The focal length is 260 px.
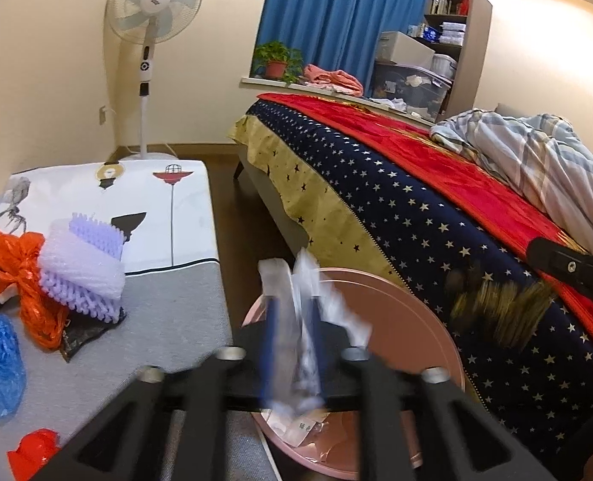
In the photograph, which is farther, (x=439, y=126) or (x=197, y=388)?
(x=439, y=126)

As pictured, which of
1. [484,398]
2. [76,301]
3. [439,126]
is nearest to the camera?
[76,301]

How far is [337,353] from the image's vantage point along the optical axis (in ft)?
0.265

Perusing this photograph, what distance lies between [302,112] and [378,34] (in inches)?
84.90

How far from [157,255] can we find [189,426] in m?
0.266

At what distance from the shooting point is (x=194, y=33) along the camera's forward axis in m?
1.000

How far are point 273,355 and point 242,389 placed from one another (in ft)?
0.057

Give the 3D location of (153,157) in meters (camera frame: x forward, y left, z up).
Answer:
(1.173, 0.744, 0.432)

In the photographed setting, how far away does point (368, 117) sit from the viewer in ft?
2.584

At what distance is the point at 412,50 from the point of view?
5.739 ft

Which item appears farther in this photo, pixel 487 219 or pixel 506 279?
pixel 487 219

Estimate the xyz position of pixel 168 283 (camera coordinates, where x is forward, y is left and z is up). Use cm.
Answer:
(24.6, 13.2, -4.5)

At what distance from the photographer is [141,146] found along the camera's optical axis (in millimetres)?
1114

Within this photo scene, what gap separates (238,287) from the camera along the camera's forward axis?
2.471 ft

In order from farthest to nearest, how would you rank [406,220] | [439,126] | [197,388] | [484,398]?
1. [439,126]
2. [406,220]
3. [484,398]
4. [197,388]

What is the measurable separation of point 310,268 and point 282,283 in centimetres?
2.2

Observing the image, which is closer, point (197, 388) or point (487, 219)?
point (197, 388)

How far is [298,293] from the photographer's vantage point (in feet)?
0.410

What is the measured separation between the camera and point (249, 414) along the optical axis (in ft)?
0.525

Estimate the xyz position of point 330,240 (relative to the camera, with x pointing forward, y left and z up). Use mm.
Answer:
(471, -61, 0)

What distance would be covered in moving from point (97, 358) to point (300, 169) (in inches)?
20.85

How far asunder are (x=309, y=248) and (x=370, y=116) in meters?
0.649

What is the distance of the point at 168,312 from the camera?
0.717 feet
